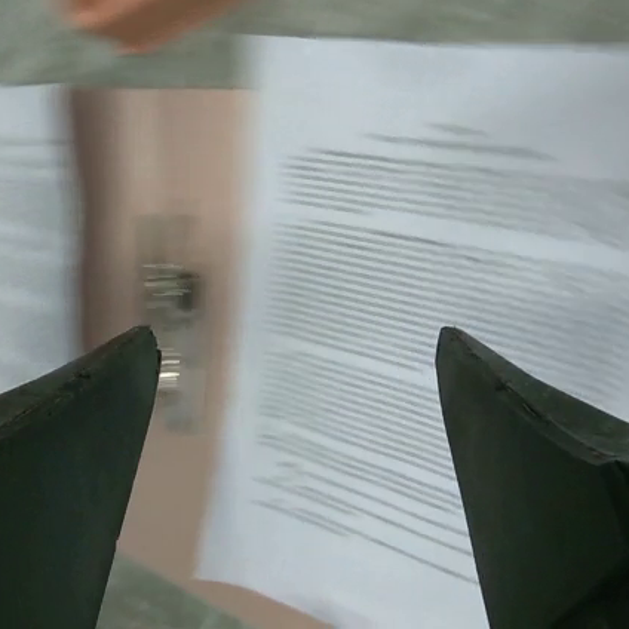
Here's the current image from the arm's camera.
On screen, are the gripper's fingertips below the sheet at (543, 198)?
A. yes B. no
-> A
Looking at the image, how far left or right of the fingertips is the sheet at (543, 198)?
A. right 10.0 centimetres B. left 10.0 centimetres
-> A
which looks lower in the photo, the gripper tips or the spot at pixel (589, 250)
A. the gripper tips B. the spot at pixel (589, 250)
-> A
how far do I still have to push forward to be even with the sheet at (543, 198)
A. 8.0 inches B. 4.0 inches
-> B
